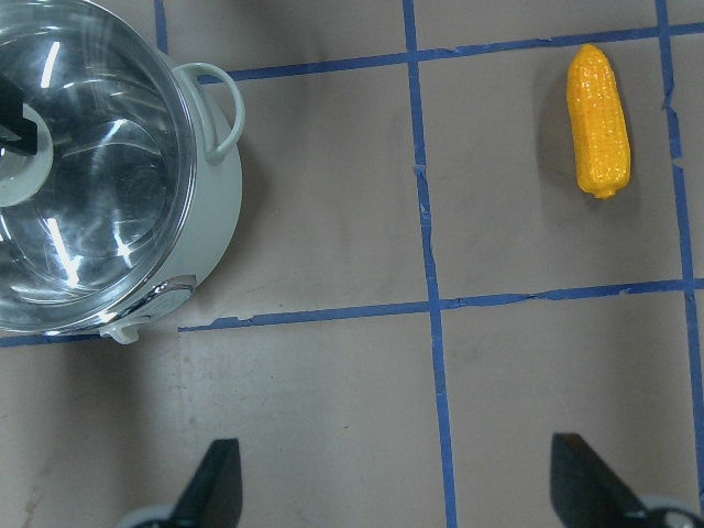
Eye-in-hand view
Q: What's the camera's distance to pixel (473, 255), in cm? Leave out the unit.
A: 48.3
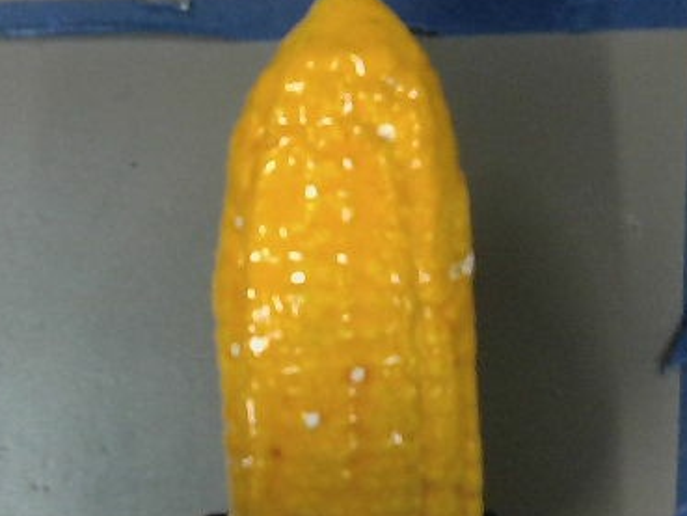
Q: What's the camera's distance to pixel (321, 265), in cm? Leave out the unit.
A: 12.9
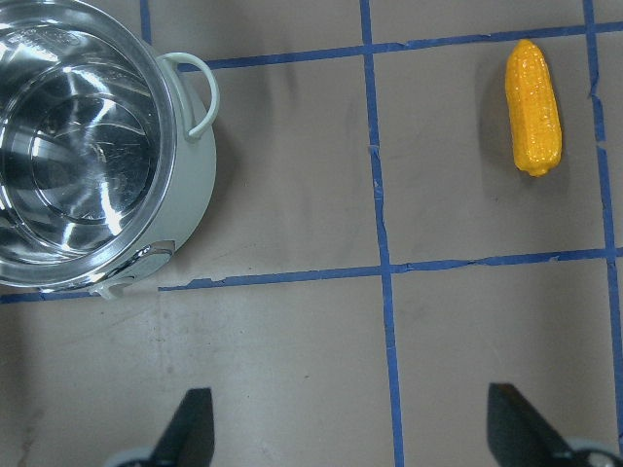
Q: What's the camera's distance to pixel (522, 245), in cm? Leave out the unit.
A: 47.8
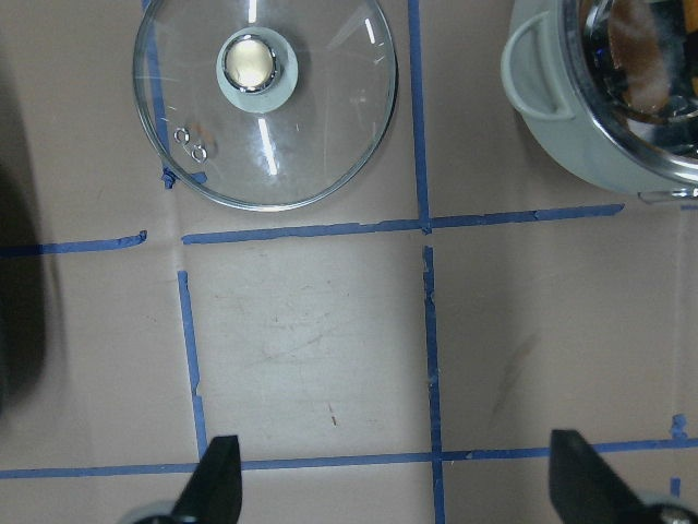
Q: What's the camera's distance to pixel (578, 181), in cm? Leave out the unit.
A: 46.9
